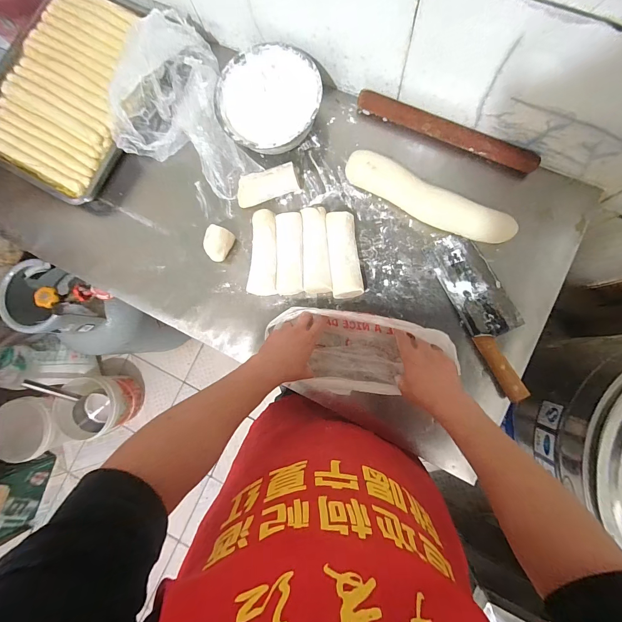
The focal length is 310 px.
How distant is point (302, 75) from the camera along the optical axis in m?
0.584

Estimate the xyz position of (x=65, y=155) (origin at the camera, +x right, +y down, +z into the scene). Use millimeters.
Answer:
(-532, -337, 687)

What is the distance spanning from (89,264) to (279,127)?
50.4cm

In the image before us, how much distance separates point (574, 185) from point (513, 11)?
0.336 meters

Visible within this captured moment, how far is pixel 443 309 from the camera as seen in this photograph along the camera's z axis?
1.918 feet

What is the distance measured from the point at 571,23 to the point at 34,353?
1724mm

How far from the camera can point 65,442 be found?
1.468 m

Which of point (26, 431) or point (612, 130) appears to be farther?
point (26, 431)

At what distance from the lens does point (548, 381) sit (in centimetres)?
67.9

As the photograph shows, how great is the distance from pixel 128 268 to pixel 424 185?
0.631 m

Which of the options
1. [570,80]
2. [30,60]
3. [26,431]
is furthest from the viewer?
[26,431]

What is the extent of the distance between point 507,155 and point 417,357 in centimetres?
41.9

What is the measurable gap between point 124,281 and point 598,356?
999 millimetres

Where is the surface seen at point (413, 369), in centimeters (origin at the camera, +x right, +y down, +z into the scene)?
(16.3, 9.2, 49.4)

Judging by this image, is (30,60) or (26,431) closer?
(30,60)

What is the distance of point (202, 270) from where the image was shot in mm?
664

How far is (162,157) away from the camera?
27.34 inches

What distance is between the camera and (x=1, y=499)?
126.4cm

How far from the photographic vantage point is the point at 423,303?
23.31 inches

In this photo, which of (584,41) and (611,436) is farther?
(611,436)

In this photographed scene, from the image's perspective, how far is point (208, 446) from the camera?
14.48 inches

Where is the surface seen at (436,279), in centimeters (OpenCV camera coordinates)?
(23.9, -6.0, 59.1)

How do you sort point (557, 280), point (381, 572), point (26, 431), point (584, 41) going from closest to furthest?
point (381, 572) → point (584, 41) → point (557, 280) → point (26, 431)
